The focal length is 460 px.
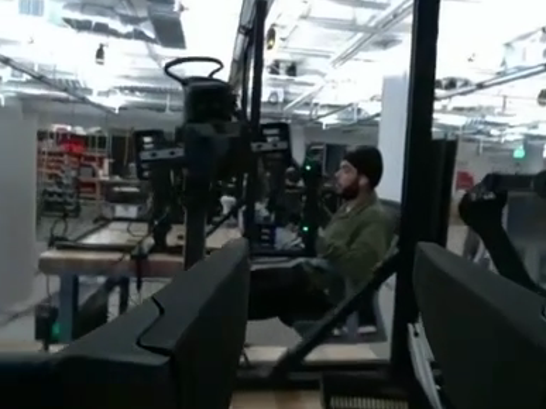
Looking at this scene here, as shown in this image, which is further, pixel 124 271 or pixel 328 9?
pixel 328 9

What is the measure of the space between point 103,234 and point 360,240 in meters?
1.211

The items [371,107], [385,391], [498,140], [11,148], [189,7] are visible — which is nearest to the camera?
[11,148]

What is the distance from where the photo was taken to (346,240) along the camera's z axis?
2231 mm

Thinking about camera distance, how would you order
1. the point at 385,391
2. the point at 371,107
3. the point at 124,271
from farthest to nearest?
the point at 371,107 > the point at 124,271 > the point at 385,391

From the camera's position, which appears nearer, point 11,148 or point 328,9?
point 11,148

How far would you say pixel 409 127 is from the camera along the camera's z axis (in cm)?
75.1

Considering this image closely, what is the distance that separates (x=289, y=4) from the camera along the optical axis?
4158 mm

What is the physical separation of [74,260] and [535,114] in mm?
4239

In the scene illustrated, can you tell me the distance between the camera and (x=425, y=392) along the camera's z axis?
682 millimetres

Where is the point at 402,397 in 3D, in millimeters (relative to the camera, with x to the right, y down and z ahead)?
(204, 302, 717)

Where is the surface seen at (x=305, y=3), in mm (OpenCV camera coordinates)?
(298, -1836, 4103)

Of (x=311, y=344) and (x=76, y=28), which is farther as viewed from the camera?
(x=76, y=28)

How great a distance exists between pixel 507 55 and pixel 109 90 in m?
3.972

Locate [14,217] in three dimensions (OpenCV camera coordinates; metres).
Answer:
(-0.326, 0.016, 0.590)

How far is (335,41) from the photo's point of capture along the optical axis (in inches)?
181.00

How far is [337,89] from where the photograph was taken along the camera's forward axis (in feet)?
15.662

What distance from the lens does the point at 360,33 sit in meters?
4.412

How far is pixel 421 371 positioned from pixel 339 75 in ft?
14.160

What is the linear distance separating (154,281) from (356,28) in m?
3.534

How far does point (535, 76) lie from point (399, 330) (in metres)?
4.341

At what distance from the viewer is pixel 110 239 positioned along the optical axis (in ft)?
6.873

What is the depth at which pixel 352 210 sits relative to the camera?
7.834 feet
